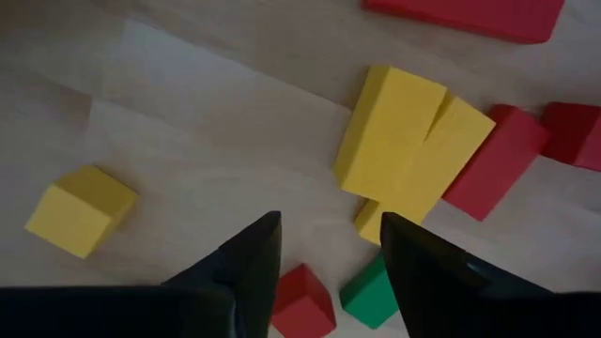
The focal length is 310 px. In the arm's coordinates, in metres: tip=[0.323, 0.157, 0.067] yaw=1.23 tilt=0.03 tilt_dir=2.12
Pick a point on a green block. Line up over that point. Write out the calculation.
Green block: pixel (368, 299)
Going straight down, the gripper lands at: (319, 164)
Error right in the image ≈ 0.030 m
Error up in the image ≈ -0.083 m
Image right, in the arm's axes = (cos(yaw), sin(yaw)) = (cos(1.23), sin(1.23)) = (0.334, 0.942)
Image up, in the arm's axes = (-sin(yaw), cos(yaw)) = (-0.942, 0.334)
Move = error right * image right + error up * image up = 0.030 * (0.334, 0.942) + (-0.083) * (-0.942, 0.334) = (0.088, 0.001) m
Target = tip + move = (0.323, 0.157) + (0.088, 0.001) = (0.411, 0.158) m
Distance to move = sqrt(0.088^2 + 0.001^2) = 0.088 m
Lined up already (within 0.02 m)? 0.088 >= 0.02, so no
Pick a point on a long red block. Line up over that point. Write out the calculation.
Long red block: pixel (514, 20)
Going straight down, the gripper lands at: (319, 164)
Error right in the image ≈ 0.090 m
Error up in the image ≈ 0.073 m
Image right, in the arm's axes = (cos(yaw), sin(yaw)) = (cos(1.23), sin(1.23)) = (0.334, 0.942)
Image up, in the arm's axes = (-sin(yaw), cos(yaw)) = (-0.942, 0.334)
Move = error right * image right + error up * image up = 0.090 * (0.334, 0.942) + 0.073 * (-0.942, 0.334) = (-0.039, 0.109) m
Target = tip + move = (0.323, 0.157) + (-0.039, 0.109) = (0.284, 0.266) m
Distance to move = sqrt((-0.039)^2 + 0.109^2) = 0.116 m
Lined up already (within 0.02 m)? 0.116 >= 0.02, so no
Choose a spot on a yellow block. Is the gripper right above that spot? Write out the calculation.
Yellow block: pixel (86, 202)
Going straight down, the gripper lands at: (319, 164)
Error right in the image ≈ -0.110 m
Error up in the image ≈ -0.007 m
Image right, in the arm's axes = (cos(yaw), sin(yaw)) = (cos(1.23), sin(1.23)) = (0.334, 0.942)
Image up, in the arm's axes = (-sin(yaw), cos(yaw)) = (-0.942, 0.334)
Move = error right * image right + error up * image up = -0.110 * (0.334, 0.942) + (-0.007) * (-0.942, 0.334) = (-0.030, -0.106) m
Target = tip + move = (0.323, 0.157) + (-0.030, -0.106) = (0.293, 0.051) m
Distance to move = sqrt((-0.030)^2 + (-0.106)^2) = 0.110 m
Lined up (within 0.02 m)? 0.110 >= 0.02, so no
